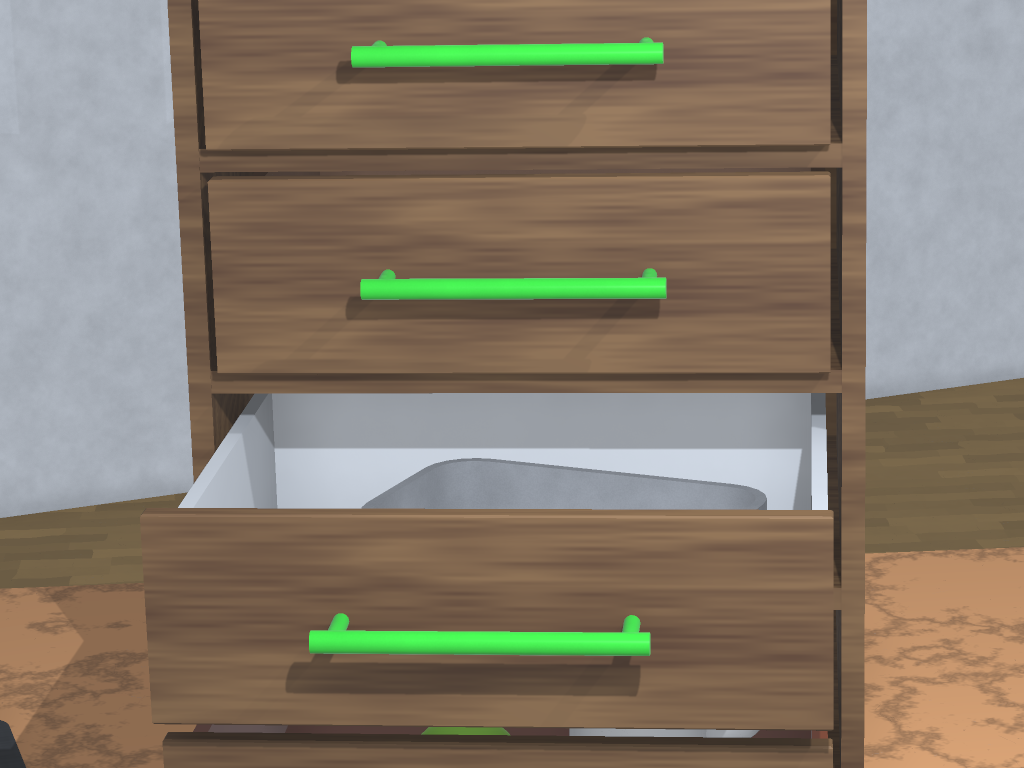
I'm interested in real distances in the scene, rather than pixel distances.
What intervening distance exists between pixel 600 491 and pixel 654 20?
0.822 ft

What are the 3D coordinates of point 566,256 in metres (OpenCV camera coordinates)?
(0.029, -0.068, 1.615)

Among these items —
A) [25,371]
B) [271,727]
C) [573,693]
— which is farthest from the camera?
[25,371]

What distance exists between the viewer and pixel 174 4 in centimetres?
161.2

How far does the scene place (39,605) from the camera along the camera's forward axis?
2090 mm

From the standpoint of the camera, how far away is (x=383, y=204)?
5.306 ft

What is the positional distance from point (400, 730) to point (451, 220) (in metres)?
0.347

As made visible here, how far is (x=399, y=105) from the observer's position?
1.603 m

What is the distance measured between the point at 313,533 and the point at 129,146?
360.1 cm

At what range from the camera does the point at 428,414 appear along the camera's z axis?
5.757 feet

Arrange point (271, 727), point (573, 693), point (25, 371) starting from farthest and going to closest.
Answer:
point (25, 371) → point (271, 727) → point (573, 693)

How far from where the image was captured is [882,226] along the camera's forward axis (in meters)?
5.557

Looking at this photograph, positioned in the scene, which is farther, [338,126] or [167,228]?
[167,228]

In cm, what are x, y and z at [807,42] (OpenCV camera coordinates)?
(15.3, -17.7, 157.4)

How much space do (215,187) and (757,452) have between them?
0.352m

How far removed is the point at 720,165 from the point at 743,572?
266 millimetres

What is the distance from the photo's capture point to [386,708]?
4.826 feet

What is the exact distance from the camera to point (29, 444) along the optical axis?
5034mm

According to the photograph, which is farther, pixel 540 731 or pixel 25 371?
pixel 25 371

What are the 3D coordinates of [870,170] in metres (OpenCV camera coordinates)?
(0.651, -0.387, 5.520)

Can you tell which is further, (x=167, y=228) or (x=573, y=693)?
(x=167, y=228)

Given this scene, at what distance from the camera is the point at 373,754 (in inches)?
59.03

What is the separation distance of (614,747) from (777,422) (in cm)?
31.2
